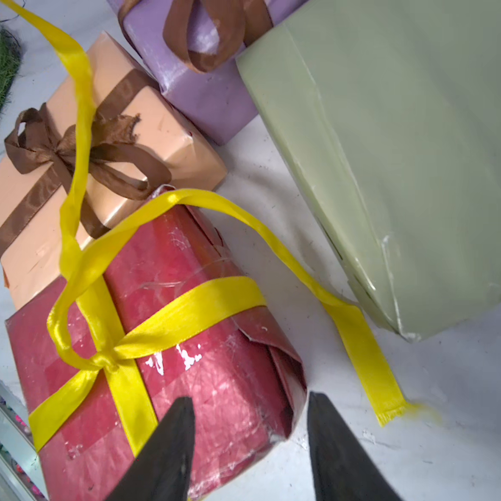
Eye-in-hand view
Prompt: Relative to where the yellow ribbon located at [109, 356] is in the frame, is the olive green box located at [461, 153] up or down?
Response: up

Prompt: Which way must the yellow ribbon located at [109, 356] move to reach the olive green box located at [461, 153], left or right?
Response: right

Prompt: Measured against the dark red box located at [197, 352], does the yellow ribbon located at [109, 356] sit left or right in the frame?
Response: left

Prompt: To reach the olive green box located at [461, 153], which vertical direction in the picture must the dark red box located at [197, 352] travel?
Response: up

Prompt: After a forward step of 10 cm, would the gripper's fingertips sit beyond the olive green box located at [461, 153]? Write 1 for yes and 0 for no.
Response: 1

